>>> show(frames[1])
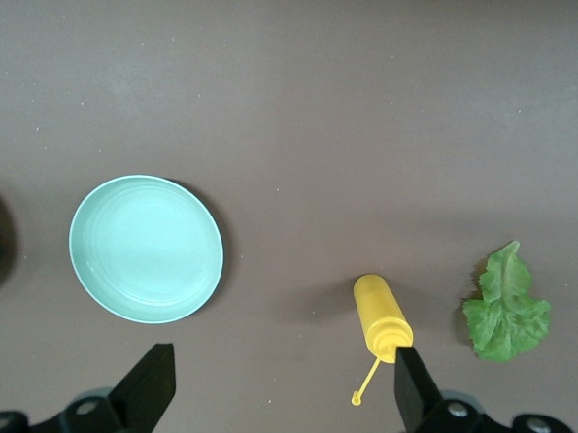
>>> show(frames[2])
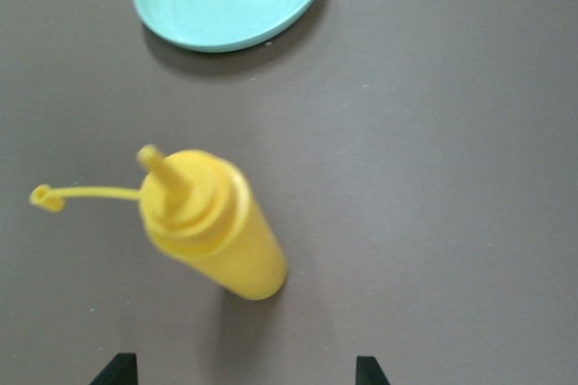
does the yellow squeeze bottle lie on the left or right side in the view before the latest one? Right.
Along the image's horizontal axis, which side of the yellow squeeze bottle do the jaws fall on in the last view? Right.
